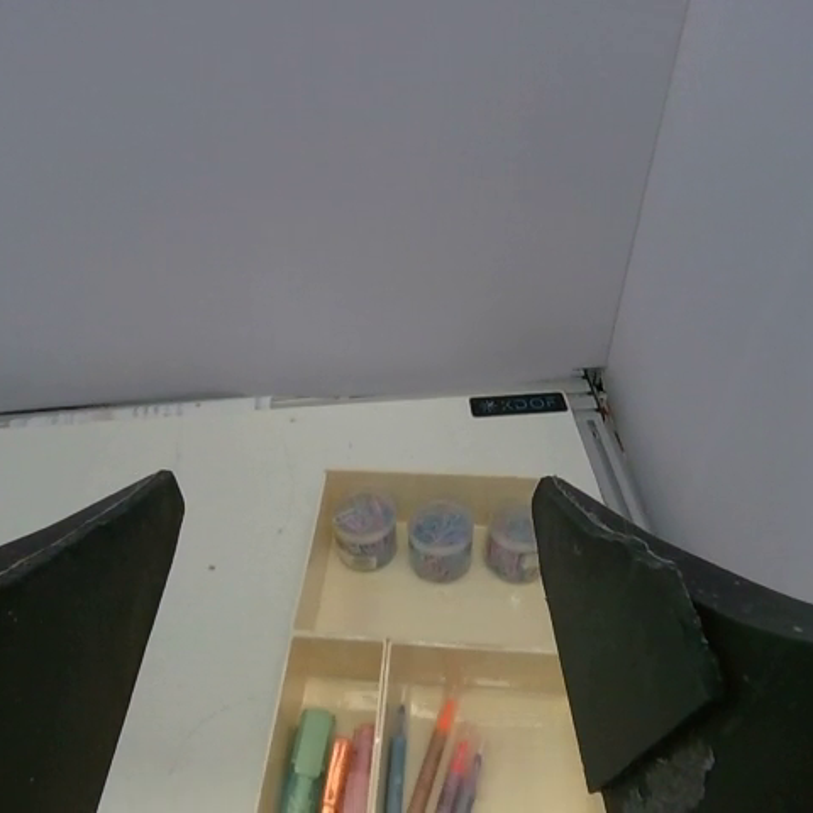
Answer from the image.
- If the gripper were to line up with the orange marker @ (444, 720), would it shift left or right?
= right
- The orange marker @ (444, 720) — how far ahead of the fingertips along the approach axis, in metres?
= 0.059
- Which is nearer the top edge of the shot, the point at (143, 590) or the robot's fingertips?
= the robot's fingertips
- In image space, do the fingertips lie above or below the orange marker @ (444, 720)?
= above
